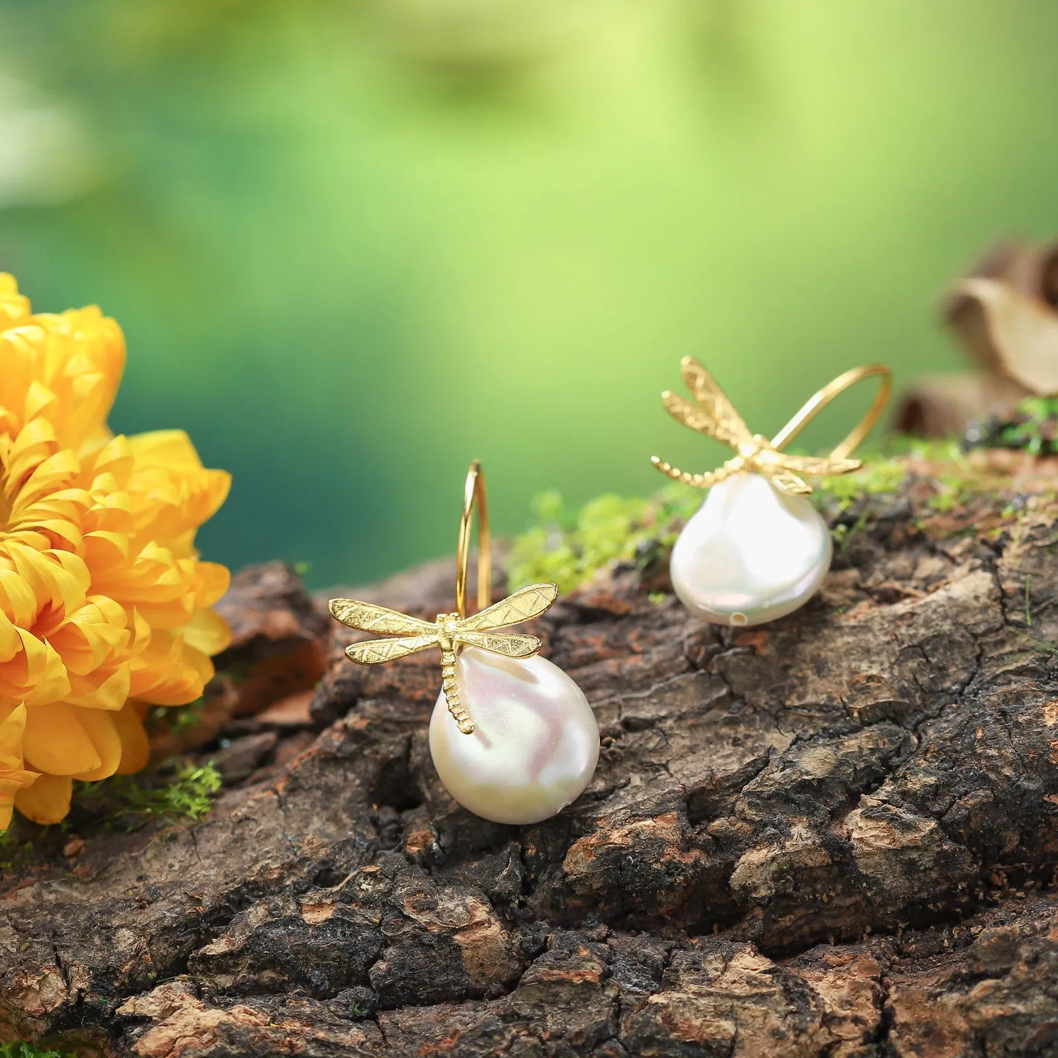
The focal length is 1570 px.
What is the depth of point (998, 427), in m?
0.151
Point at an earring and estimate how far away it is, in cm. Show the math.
Location: (492, 692)
Edges: (470, 467), (549, 816)
Apparent size = √((549 − 470)² + (816 − 467)²) = 358 px
Physical size ≈ 2.7 cm
Distance = focal length × physical size / apparent size = 1570 × 2.7 / 358 = 11.8 cm
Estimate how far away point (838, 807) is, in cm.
11.6
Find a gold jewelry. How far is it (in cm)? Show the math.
Location: (457, 620)
Edges: (358, 662), (553, 584)
Apparent size = √((553 − 358)² + (662 − 584)²) = 210 px
Physical size ≈ 1.6 cm
Distance = focal length × physical size / apparent size = 1570 × 1.6 / 210 = 12.0 cm
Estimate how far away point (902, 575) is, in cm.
13.1
